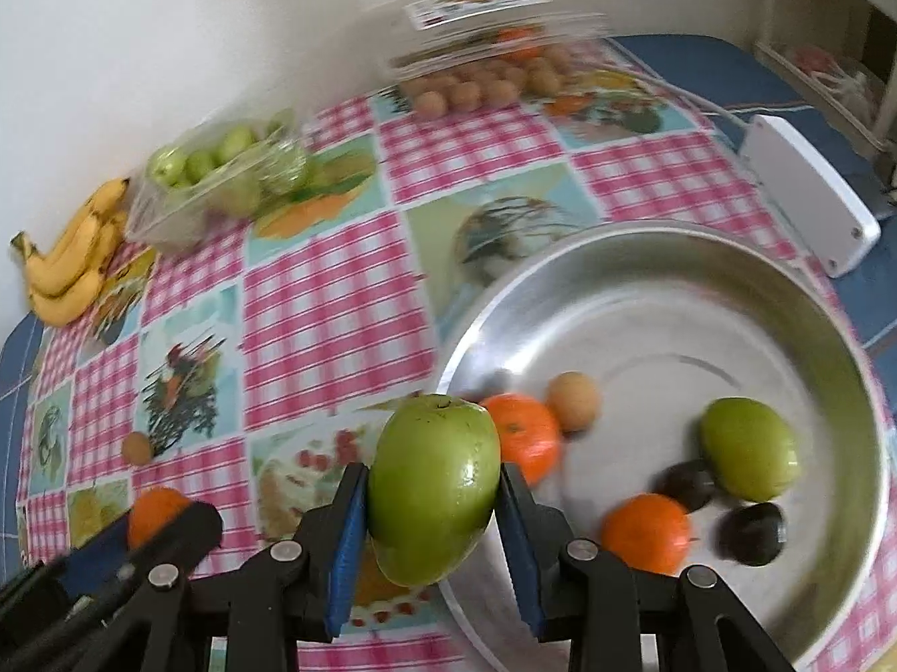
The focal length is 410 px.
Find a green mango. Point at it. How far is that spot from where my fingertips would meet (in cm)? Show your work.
Where the fingertips would meet: at (431, 481), depth ≈ 12.9 cm
Green mango: at (434, 488), depth ≈ 9.7 cm
Forward = object depth - fingertip depth = 9.7 - 12.9 = -3.2 cm
Right of the fingertips ≈ 0.1 cm
Down from the fingertips ≈ -0.7 cm
Straight-line distance = √(forward² + right² + down²) = √((-3.2)² + 0.1² + (-0.7)²) = 3.3 cm
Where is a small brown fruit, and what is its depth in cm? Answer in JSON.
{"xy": [572, 401], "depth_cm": 16.5}
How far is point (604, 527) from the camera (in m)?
0.14
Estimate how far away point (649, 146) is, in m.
0.23
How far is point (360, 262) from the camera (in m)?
0.25
